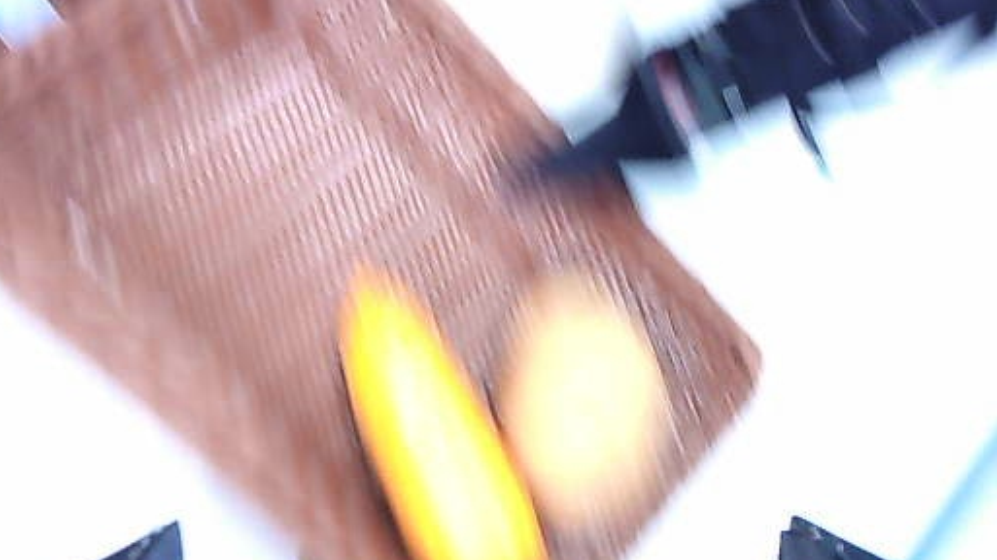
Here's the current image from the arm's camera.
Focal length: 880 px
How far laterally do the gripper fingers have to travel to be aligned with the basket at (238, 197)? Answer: Left 10.7 centimeters.
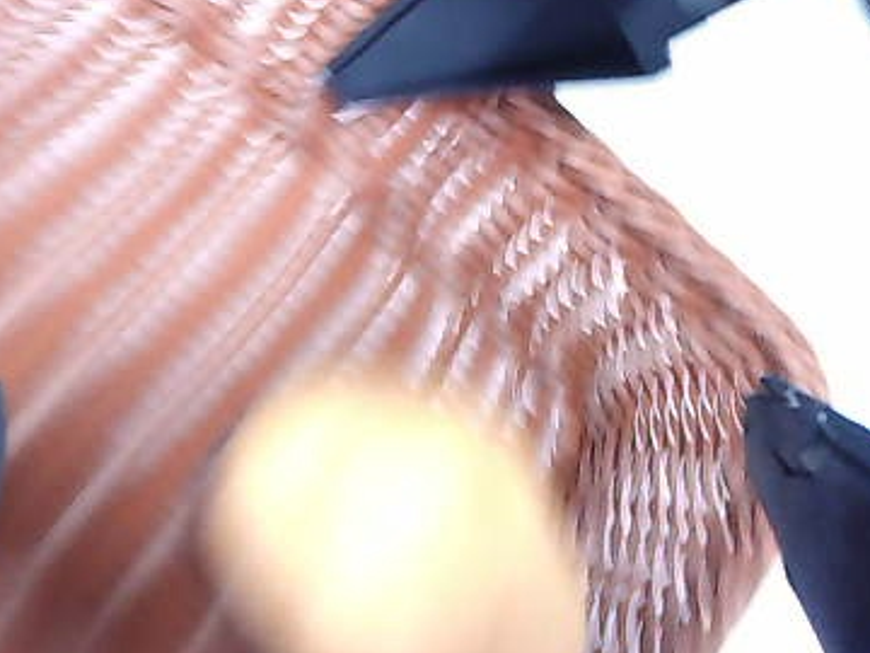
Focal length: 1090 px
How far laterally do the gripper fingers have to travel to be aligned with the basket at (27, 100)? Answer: Left 9.9 centimeters.
